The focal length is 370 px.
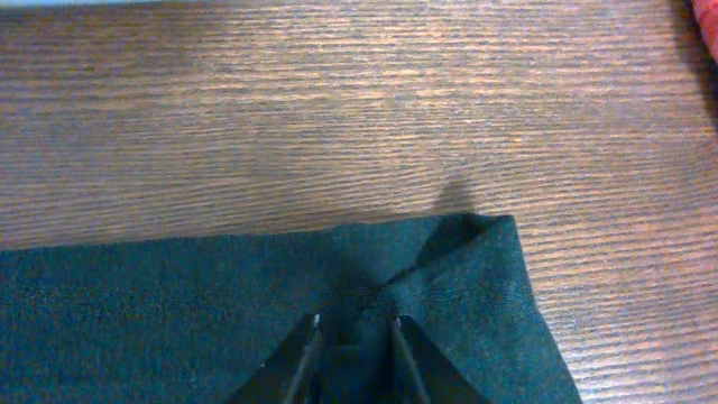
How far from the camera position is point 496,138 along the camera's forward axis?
4.38 inches

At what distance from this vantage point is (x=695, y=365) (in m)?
0.10

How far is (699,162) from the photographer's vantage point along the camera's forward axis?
0.370 feet

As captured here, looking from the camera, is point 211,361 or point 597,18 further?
point 597,18

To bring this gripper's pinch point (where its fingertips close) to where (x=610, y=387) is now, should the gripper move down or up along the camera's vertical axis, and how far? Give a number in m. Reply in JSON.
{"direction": "down", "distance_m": 0.018}

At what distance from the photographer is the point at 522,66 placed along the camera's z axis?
11.5 centimetres

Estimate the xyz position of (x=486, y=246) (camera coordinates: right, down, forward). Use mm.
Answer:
(36, 13, 101)

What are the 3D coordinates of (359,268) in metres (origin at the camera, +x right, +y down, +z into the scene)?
(0.001, 0.019, 0.101)

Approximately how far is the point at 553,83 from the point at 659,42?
4.0 cm

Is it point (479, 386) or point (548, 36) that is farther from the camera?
point (548, 36)

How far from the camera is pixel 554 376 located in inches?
3.87

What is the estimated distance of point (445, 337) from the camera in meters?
0.10

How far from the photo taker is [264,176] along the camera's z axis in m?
0.11

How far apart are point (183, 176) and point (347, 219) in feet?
0.16

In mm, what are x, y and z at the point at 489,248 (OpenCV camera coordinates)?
(37, 13, 101)

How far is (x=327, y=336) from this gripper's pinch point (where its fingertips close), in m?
0.008

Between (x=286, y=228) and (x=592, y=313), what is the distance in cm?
9.2

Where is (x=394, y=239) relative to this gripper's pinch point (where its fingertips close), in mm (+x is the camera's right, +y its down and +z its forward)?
(11, -24, 8)

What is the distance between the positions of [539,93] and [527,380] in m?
0.09

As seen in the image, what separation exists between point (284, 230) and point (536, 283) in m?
0.07

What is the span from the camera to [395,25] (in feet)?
0.38

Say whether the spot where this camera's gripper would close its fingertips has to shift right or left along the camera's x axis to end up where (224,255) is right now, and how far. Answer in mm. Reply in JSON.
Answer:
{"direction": "left", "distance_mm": 36}

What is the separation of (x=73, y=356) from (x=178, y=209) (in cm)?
4.5

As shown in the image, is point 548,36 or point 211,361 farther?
point 548,36

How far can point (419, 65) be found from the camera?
114 millimetres
